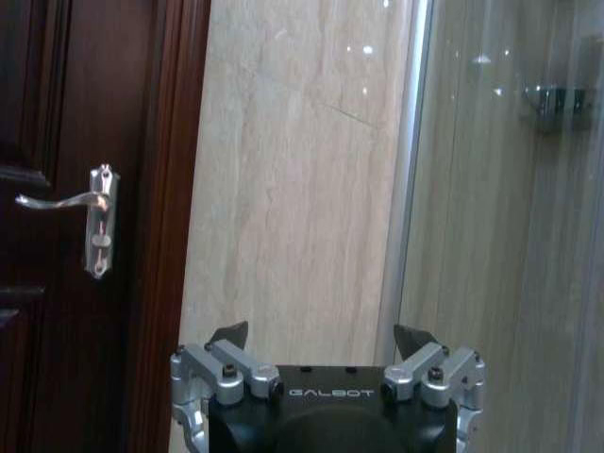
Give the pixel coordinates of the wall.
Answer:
[293,190]

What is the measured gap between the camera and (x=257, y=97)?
572 mm

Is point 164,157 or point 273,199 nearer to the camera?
point 164,157

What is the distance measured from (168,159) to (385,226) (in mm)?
517

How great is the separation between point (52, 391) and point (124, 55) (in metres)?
0.44

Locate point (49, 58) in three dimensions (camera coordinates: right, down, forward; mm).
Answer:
(-406, -198, 481)

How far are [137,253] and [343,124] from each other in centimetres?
45.2

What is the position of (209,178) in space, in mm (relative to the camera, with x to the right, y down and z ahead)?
(-169, -63, 532)

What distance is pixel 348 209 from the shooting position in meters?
0.71

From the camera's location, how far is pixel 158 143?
0.48m

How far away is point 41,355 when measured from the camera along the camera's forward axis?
49.7 cm

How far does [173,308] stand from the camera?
1.613 feet

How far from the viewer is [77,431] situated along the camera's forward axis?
52.9 centimetres

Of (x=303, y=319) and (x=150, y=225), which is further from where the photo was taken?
(x=303, y=319)

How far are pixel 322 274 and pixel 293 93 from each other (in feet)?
0.95

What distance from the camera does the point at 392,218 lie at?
0.78 metres

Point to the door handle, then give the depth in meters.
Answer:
[90, 217], 0.513 meters

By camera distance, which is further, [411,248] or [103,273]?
[411,248]

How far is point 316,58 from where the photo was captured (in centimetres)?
63.8
